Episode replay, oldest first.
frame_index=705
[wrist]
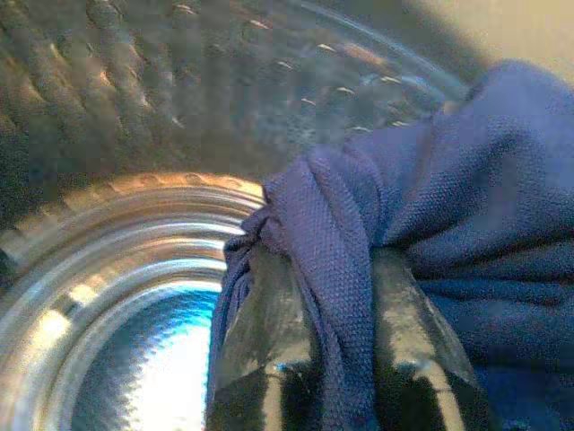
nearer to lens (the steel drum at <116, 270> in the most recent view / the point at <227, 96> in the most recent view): the point at <227, 96> in the most recent view
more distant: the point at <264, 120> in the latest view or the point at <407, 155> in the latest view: the point at <264, 120> in the latest view
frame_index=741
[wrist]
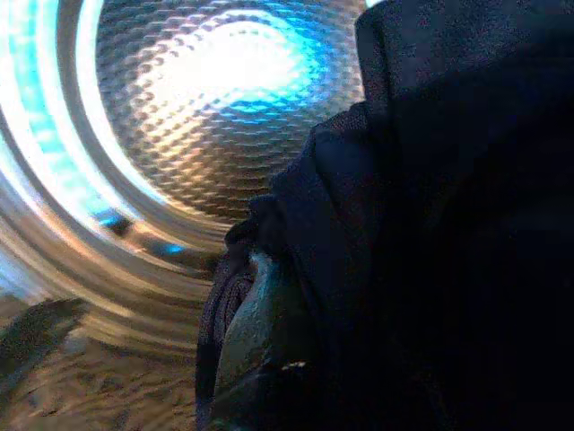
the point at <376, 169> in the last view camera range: 3.1 in
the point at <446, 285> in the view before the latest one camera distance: 3.4 in
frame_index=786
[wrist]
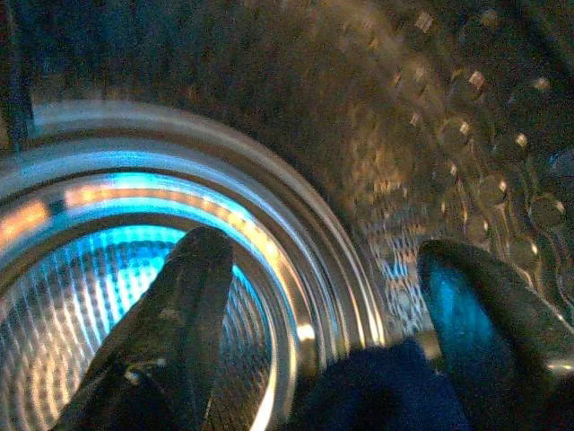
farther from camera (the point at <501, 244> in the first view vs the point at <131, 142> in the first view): the point at <131, 142> in the first view
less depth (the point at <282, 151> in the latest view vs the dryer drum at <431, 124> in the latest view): the dryer drum at <431, 124> in the latest view
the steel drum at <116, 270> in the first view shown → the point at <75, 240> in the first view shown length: 2.6 in
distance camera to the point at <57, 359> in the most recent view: 15.6 in
